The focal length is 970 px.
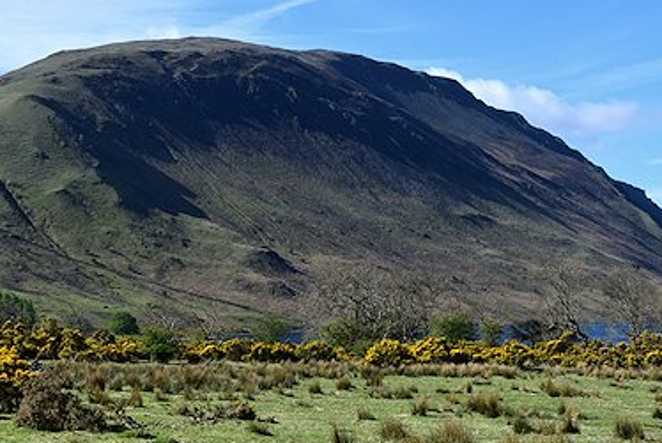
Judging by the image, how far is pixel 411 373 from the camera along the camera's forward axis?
47.9 m

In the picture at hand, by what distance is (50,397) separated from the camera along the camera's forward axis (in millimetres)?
25349

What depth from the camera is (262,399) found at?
33983 mm

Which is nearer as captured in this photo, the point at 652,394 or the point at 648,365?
the point at 652,394

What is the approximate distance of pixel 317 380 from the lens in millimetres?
41318

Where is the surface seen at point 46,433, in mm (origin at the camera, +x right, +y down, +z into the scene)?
(-7154, 5340, 23942)

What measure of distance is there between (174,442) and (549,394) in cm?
1857

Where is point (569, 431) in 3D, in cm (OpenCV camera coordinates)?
(611, 542, 2511)

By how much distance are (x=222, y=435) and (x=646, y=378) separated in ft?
94.6

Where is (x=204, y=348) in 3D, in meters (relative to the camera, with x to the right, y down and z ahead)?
(-7.78, 7.82, 59.11)

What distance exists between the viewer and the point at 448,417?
95.4 feet

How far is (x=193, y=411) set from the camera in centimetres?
2866

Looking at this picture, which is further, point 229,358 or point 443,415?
point 229,358

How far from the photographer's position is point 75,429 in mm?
24517

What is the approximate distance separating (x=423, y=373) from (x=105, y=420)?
25.3 meters

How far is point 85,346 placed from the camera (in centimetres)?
5544

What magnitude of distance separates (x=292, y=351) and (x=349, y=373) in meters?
16.4

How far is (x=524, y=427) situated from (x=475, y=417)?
4444 mm

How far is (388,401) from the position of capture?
1370 inches

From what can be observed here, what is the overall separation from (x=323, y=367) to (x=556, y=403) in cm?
1651

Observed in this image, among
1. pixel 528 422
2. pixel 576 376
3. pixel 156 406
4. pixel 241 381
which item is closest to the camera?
pixel 528 422

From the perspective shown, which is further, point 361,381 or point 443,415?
point 361,381

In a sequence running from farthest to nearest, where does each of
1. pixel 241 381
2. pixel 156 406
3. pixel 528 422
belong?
1. pixel 241 381
2. pixel 156 406
3. pixel 528 422
